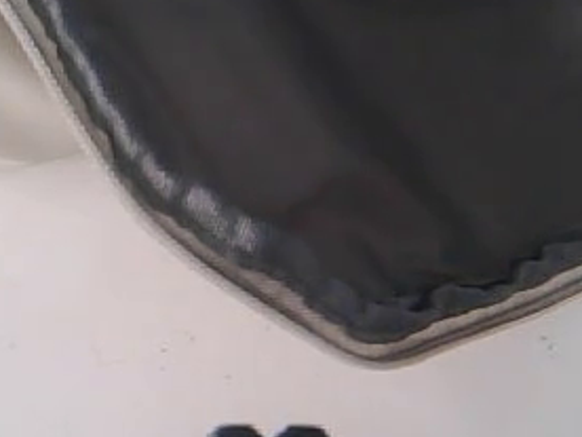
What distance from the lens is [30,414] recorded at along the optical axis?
0.307m

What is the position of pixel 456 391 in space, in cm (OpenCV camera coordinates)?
(5.0, 5.2, 31.7)

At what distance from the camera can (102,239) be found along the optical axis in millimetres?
328

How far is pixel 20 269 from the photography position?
323 millimetres

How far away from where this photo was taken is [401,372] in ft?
1.043

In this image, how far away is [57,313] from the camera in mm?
319

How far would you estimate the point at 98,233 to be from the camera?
32.9cm

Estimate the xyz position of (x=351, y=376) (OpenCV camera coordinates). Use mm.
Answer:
(18, 48, 316)

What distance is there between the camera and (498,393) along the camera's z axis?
1.040 ft

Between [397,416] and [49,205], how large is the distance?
0.128m

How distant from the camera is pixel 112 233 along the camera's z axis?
0.329m

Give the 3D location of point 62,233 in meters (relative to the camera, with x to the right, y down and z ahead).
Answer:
(-0.073, 0.005, 0.328)

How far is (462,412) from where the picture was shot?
31.4 centimetres
